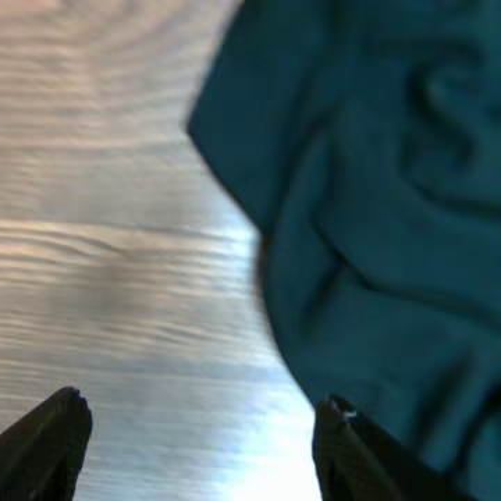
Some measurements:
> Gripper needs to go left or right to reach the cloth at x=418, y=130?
The cloth at x=418, y=130? right.
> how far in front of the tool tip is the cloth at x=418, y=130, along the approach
168mm or so.
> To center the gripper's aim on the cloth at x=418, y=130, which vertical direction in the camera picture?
Up from the camera's view.
